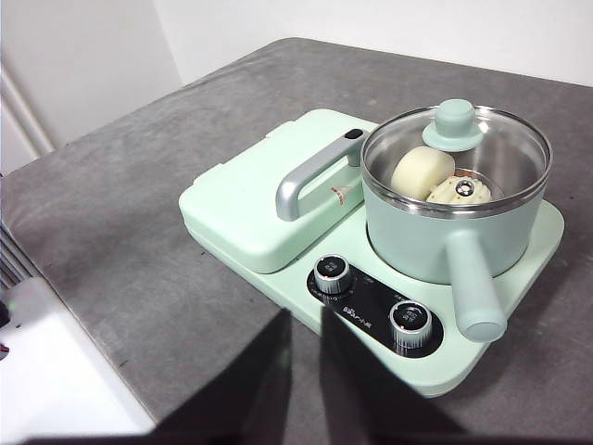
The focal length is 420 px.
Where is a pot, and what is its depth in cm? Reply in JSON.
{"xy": [456, 245], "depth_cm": 32.3}
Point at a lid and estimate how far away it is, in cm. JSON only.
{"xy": [498, 152], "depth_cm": 38.6}
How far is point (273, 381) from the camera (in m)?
0.09
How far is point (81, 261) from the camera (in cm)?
55.5
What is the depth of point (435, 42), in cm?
82.5
